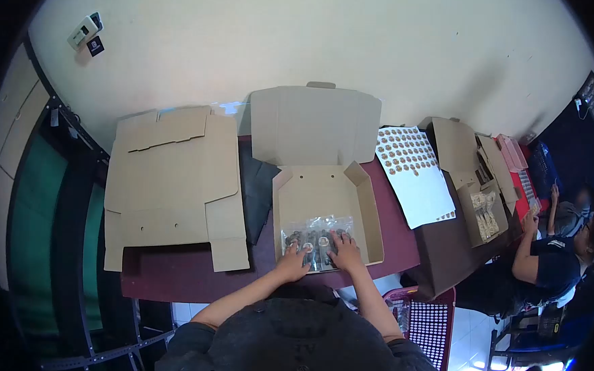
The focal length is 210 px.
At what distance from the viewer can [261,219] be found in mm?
692

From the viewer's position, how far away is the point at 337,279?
646mm

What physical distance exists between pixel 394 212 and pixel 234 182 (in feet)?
1.898

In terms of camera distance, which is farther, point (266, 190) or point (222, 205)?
point (266, 190)

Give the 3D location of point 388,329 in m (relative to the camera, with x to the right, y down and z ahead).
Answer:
(0.211, 0.337, 0.360)

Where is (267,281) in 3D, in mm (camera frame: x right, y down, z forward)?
(-71, 227, 451)

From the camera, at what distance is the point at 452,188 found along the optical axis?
0.811m

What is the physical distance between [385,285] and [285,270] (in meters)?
1.207

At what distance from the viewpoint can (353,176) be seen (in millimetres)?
756

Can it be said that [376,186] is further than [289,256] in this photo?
Yes

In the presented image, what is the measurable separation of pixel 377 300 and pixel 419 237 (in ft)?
1.293

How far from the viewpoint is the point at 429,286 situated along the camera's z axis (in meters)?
0.639

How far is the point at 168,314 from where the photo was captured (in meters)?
0.964

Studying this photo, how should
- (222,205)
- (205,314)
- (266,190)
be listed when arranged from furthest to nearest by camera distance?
1. (266,190)
2. (222,205)
3. (205,314)

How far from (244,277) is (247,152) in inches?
16.79

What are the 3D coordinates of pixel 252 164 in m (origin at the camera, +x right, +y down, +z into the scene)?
(-0.162, -0.078, 0.743)

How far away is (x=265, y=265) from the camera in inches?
24.75

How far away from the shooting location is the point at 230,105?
0.690 metres

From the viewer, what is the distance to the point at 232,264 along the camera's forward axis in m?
0.466

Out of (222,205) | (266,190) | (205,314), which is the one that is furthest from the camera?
(266,190)

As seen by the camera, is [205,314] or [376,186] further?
[376,186]

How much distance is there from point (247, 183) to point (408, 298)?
1.019 m

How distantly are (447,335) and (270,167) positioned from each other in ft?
3.532
